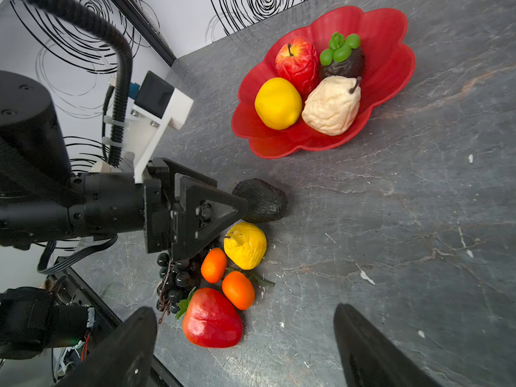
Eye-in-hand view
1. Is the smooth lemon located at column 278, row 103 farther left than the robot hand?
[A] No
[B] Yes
[A]
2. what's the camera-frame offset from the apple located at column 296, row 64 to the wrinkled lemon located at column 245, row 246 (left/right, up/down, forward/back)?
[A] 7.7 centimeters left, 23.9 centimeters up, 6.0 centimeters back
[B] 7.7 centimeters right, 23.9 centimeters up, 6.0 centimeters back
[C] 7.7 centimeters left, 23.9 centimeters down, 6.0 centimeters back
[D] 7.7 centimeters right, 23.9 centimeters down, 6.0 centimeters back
[C]
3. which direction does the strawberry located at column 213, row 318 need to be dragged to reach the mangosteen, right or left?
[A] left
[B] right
[B]
